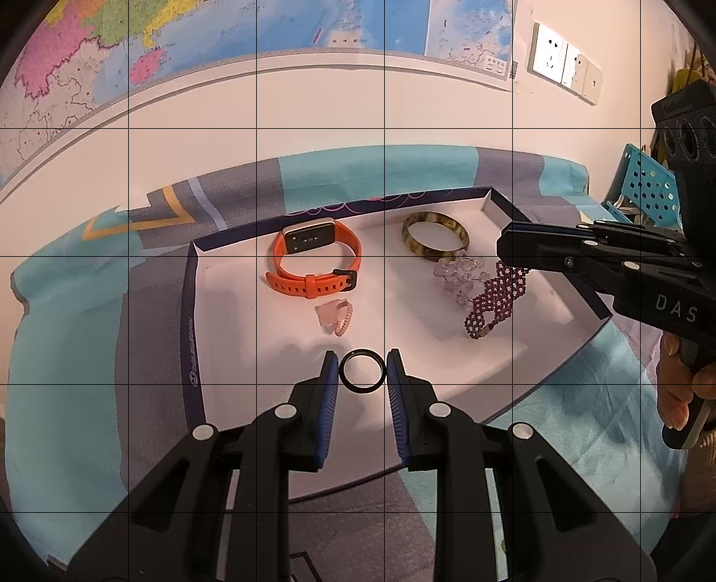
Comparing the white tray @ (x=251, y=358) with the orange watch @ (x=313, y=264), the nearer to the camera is the white tray.
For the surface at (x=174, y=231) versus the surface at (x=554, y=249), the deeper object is the surface at (x=174, y=231).
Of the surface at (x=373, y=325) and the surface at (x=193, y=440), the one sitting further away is the surface at (x=373, y=325).
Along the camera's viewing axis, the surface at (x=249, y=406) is 14 centimetres out.
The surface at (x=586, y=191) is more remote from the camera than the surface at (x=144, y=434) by 32 centimetres.
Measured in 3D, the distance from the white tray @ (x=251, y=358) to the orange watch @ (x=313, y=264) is 9 centimetres.
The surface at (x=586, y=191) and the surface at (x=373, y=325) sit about 61 centimetres from each other.
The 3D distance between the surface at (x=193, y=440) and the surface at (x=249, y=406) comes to 8 centimetres.
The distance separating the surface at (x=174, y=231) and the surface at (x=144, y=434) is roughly 20 centimetres.
